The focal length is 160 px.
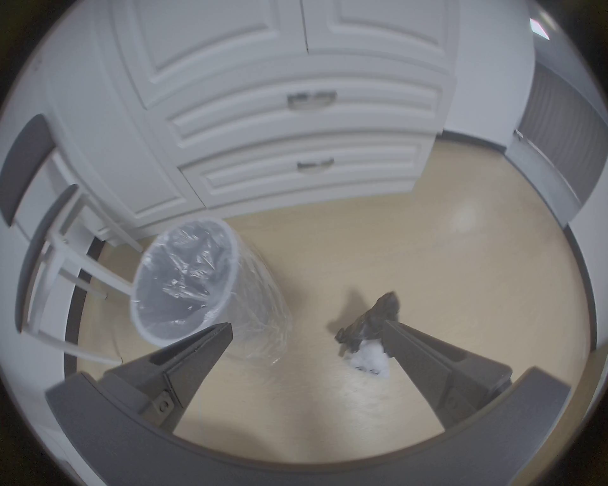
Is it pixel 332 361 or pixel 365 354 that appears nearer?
pixel 365 354

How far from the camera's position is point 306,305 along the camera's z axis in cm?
40.7

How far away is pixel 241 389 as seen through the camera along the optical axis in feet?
0.984

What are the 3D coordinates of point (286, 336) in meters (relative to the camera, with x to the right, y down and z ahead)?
(-0.044, 0.226, 0.369)

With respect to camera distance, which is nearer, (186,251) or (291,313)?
(186,251)

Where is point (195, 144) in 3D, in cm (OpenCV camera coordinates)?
(-27.8, -25.3, 33.4)

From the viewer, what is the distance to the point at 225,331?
82mm

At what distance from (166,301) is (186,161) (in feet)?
1.191

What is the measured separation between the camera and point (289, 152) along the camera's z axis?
41.2 centimetres

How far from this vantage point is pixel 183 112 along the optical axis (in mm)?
260

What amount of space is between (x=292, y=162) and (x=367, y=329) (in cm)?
45.0

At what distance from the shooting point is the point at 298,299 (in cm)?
41.9

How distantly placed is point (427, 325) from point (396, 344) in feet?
1.315

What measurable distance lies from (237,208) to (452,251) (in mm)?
763

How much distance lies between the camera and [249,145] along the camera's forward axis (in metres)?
0.377

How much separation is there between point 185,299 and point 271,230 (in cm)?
33.8

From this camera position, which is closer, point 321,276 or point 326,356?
point 326,356

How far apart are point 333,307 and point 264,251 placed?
0.873ft

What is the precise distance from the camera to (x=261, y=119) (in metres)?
0.318

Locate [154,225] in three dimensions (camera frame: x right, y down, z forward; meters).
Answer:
(-0.655, -0.080, 0.559)

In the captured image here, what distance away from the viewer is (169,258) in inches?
10.85
